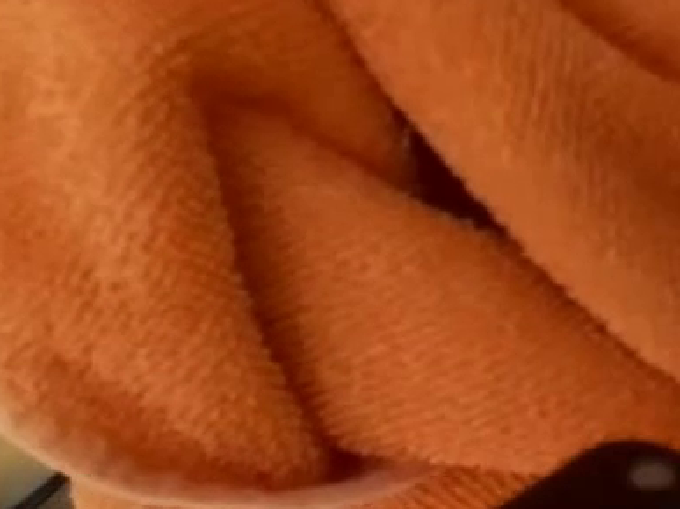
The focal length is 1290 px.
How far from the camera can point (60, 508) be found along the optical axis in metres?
0.487

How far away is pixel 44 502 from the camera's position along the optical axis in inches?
18.96

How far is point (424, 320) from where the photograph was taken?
0.560ft

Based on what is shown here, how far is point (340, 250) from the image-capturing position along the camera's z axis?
175 mm

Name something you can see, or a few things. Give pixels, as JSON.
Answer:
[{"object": "towel", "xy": [269, 132]}]

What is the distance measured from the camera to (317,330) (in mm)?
175
